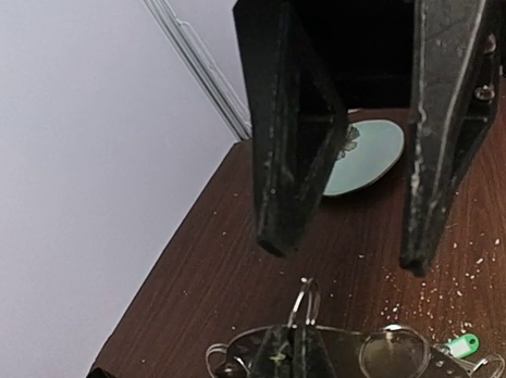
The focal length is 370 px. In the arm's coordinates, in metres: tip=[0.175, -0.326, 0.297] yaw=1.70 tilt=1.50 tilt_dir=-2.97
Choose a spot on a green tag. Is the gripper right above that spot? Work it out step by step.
Green tag: pixel (464, 347)
Spot straight below the gripper: below the image
Error right in the image ≈ 0.042 m
Error up in the image ≈ 0.114 m
Image right, in the arm's axes = (cos(yaw), sin(yaw)) = (cos(1.70), sin(1.70)) = (-0.129, 0.992)
Image up, in the arm's axes = (-sin(yaw), cos(yaw)) = (-0.992, -0.129)
Move = error right × image right + error up × image up = 0.042 × (-0.129, 0.992) + 0.114 × (-0.992, -0.129) = (-0.119, 0.027) m
Goal = tip + move = (0.175, -0.326) + (-0.119, 0.027) = (0.056, -0.299) m
Length of the move = √((-0.119)² + 0.027²) = 0.122 m
Lined up (within 0.02 m)? 0.122 ≥ 0.02, so no
